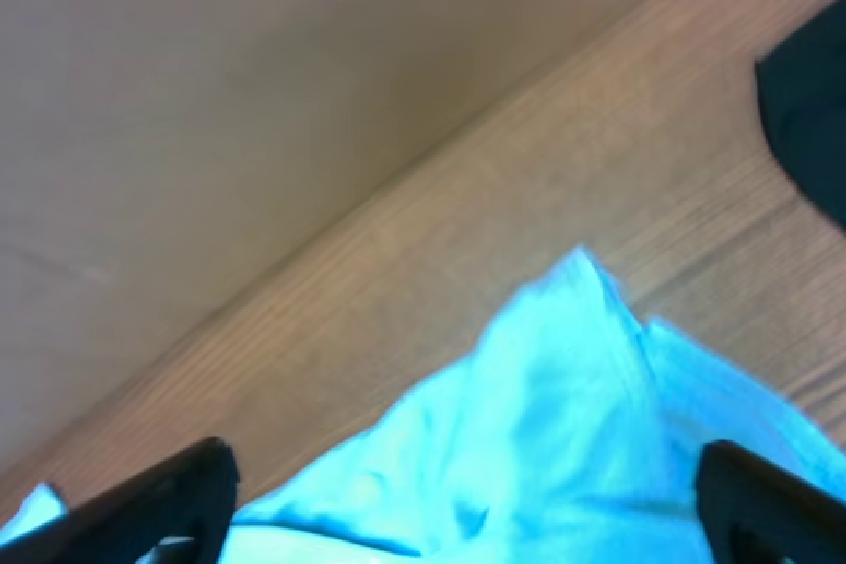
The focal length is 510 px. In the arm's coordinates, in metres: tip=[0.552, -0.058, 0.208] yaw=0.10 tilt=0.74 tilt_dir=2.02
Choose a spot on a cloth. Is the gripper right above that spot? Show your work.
Cloth: at (524, 464)
Spot straight below the gripper: (576, 431)
Error right in the picture: about -0.031 m
Error up in the picture: about -0.019 m
Picture right, in the arm's axes = (cos(yaw), sin(yaw)) = (cos(0.10), sin(0.10)) = (0.995, 0.100)
Picture up, in the arm's axes = (-sin(yaw), cos(yaw)) = (-0.100, 0.995)
Move = error right * picture right + error up * picture up = -0.031 * (0.995, 0.100) + (-0.019) * (-0.100, 0.995) = (-0.029, -0.022) m
Target = tip + move = (0.552, -0.058) + (-0.029, -0.022) = (0.523, -0.080) m
Length of the move = sqrt((-0.029)^2 + (-0.022)^2) = 0.036 m
Lined up (within 0.02 m)? 0.036 >= 0.02, so no
